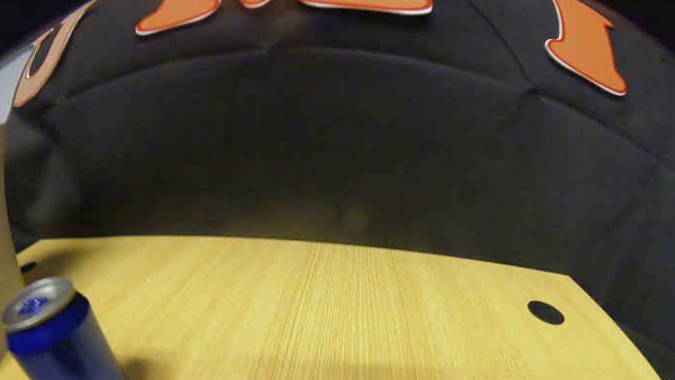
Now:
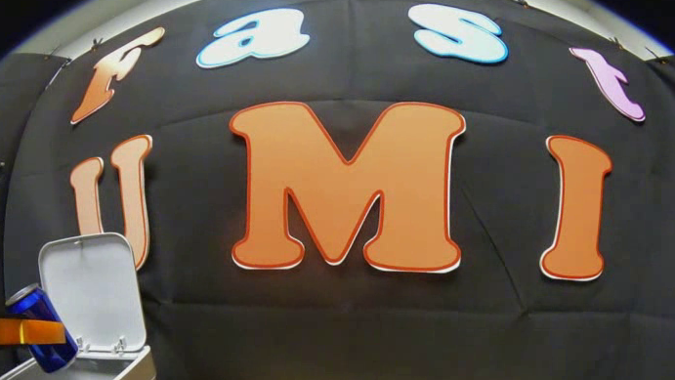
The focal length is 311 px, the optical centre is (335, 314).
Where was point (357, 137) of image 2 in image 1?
out of view
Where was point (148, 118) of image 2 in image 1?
out of view
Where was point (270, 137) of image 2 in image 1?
out of view
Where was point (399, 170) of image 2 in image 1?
out of view
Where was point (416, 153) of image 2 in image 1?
out of view
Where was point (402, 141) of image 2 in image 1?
out of view
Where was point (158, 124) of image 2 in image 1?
out of view
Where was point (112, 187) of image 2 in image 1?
out of view
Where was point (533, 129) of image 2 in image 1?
out of view
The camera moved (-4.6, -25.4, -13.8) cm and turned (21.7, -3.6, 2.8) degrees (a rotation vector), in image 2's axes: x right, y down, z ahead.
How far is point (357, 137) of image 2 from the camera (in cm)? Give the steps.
In image 1: out of view, so can't triangulate
Depth ≈ 44.1 cm
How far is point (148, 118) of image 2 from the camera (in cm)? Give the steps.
In image 1: out of view, so can't triangulate
Depth ≈ 41.1 cm
